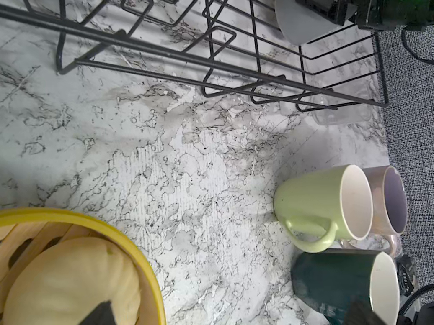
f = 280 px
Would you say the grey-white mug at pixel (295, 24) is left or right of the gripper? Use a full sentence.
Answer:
Relative to the gripper, the grey-white mug at pixel (295, 24) is on the right.
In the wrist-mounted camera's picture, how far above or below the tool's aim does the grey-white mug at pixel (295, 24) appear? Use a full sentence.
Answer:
In the end effector frame, the vertical misalignment between the approach axis and the grey-white mug at pixel (295, 24) is 6.9cm up.
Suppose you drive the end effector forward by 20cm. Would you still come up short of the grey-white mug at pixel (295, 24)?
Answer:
yes
